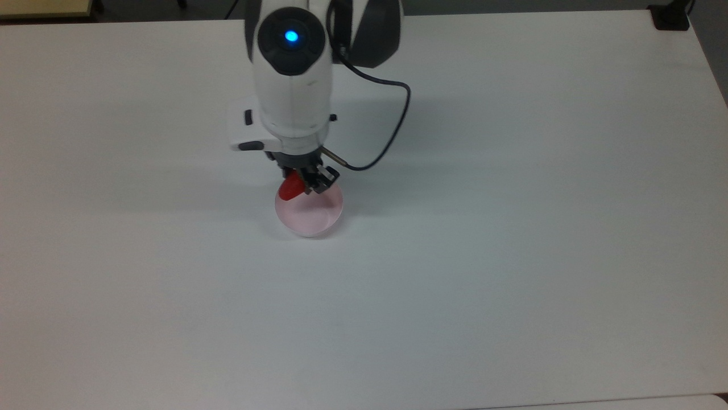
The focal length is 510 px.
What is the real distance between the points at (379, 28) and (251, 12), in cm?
14.3
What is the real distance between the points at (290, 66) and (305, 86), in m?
0.027
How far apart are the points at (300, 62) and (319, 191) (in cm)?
29.7
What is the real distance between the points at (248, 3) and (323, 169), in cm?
24.8
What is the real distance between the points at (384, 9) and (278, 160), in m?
0.247
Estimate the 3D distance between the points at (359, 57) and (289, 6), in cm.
11.0
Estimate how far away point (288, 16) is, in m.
0.503
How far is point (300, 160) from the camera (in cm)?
67.8
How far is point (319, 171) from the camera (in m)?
0.729
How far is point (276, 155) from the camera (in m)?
0.688
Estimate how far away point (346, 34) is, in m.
0.570
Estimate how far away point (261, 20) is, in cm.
50.5
